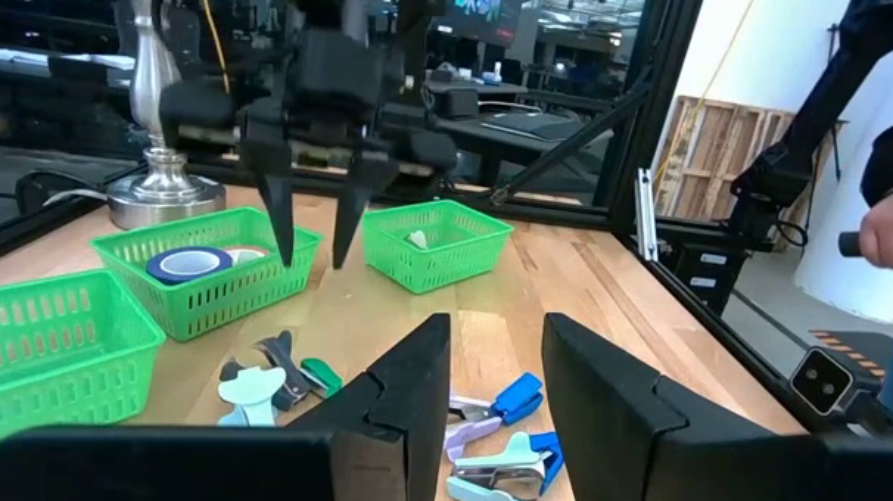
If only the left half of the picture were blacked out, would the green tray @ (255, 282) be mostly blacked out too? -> Yes.
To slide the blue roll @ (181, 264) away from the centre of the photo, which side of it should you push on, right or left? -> Right.
